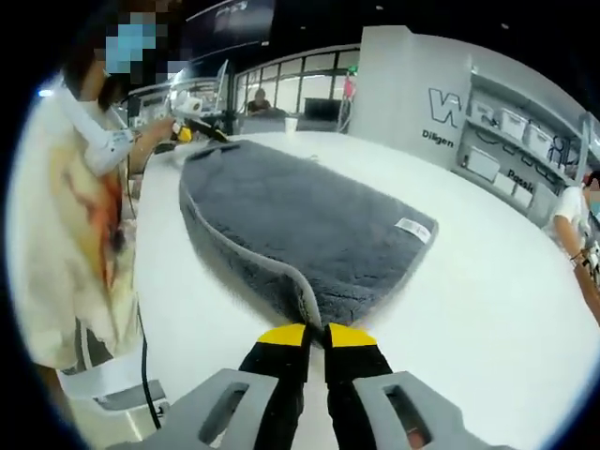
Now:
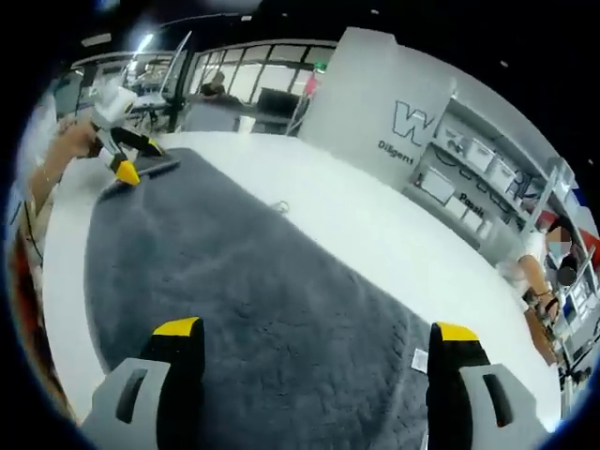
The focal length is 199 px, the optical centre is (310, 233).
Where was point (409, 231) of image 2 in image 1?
[429, 178]
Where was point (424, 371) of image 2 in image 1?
[409, 231]
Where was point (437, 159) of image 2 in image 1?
[478, 139]
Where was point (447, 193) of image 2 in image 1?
[493, 170]
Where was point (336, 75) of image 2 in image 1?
[367, 74]
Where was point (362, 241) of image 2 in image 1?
[373, 174]
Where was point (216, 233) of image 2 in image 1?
[264, 165]
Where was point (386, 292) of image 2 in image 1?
[384, 193]
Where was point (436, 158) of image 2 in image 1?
[477, 138]
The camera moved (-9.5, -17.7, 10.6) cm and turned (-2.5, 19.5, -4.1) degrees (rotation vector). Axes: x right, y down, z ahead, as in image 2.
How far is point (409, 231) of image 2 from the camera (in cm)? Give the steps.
In image 1: (429, 178)
Lens distortion: too large to triangulate
Depth by eye ~ 53.3 cm
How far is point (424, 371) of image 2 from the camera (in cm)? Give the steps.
In image 1: (409, 231)
Lens distortion: too large to triangulate
Depth by eye ~ 17.0 cm
